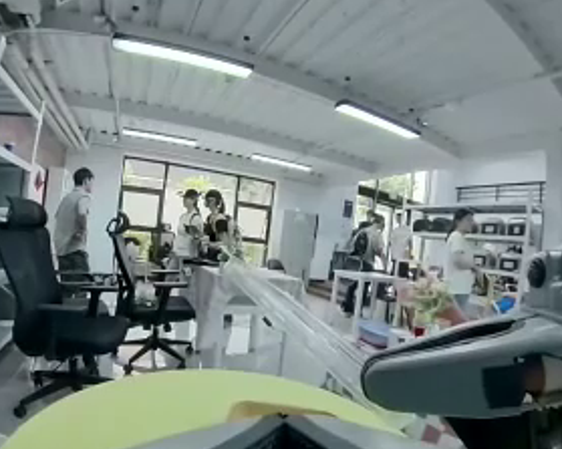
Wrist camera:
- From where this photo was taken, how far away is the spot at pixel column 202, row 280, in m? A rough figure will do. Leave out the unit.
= 2.07
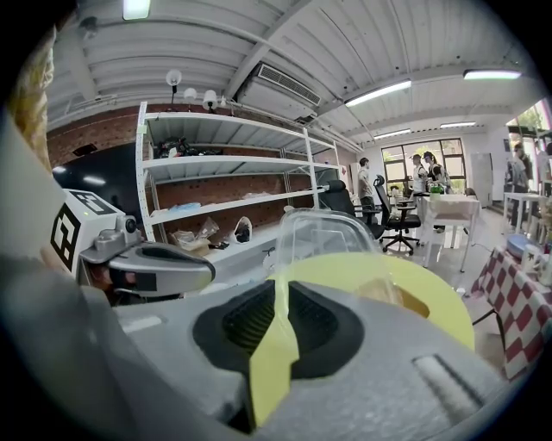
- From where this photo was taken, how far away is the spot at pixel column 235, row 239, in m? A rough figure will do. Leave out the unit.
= 1.26
